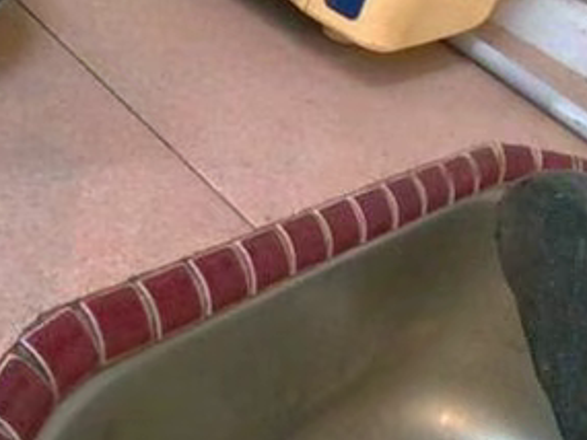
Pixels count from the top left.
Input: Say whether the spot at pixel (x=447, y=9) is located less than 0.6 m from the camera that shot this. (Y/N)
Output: Y
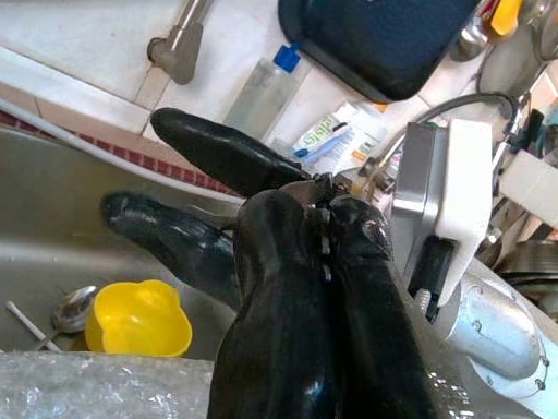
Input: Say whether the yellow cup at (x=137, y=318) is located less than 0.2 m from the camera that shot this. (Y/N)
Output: N
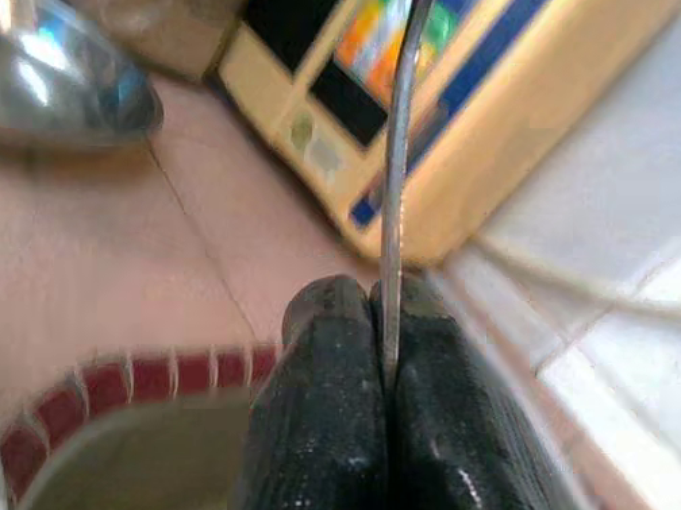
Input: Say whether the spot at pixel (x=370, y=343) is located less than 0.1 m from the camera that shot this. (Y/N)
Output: Y
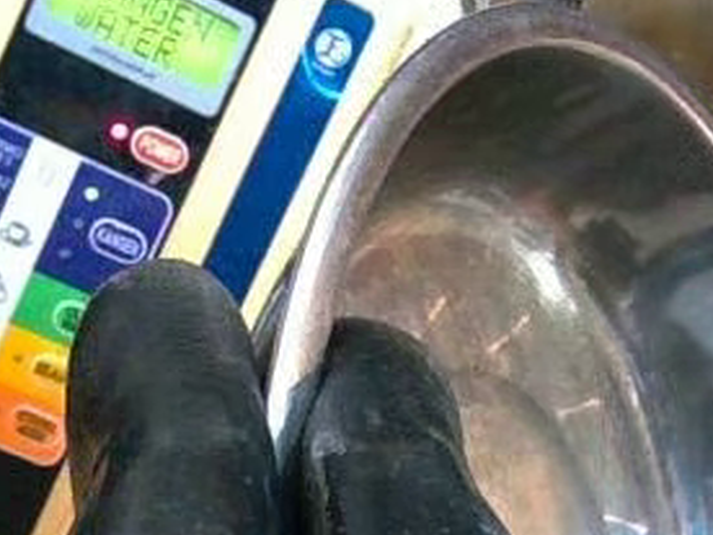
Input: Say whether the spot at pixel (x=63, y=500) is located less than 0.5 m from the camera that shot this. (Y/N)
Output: Y
